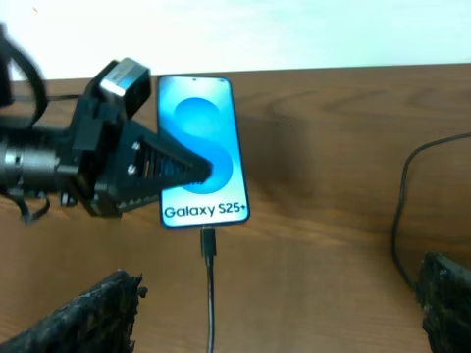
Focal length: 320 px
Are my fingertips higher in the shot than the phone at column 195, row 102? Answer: no
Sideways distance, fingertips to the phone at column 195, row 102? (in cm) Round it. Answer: left by 7
